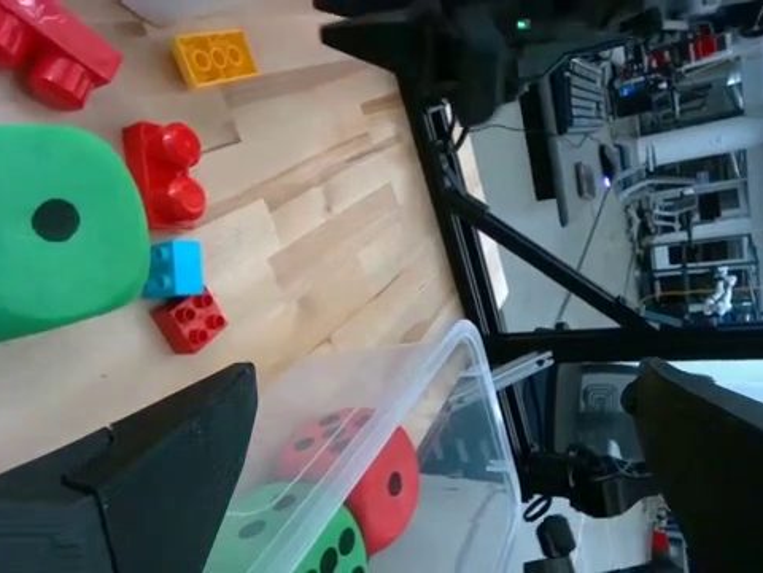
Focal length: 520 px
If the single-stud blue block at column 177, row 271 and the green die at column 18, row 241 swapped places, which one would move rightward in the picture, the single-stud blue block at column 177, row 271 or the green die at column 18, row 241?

The green die.

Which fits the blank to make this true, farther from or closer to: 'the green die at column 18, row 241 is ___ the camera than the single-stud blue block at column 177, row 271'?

Closer to.

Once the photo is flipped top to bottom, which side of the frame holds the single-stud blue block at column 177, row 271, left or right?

Left.

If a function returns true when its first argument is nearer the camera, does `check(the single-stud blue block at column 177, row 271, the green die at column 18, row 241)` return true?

No.

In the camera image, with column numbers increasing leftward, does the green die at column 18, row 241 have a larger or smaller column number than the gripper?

Larger.

